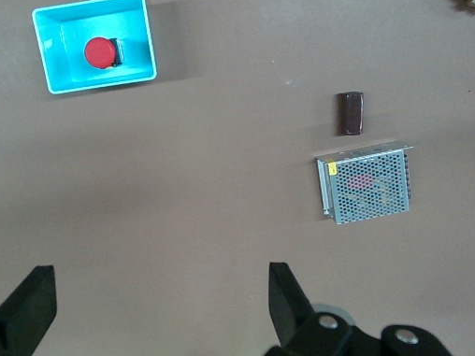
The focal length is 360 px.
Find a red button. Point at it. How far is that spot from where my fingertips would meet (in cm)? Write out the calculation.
Where the fingertips would meet: at (164, 272), depth ≈ 16.4 cm
Red button: at (100, 52), depth ≈ 45.0 cm
Ahead = object depth − fingertip depth = 45.0 − 16.4 = 28.6 cm
Right of the fingertips ≈ -9.7 cm
Down from the fingertips ≈ -16.5 cm
Distance = √(ahead² + right² + down²) = √(28.6² + (-9.7)² + (-16.5)²) = 34.4 cm
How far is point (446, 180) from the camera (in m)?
0.559
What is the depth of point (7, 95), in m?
0.543
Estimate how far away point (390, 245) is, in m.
0.584
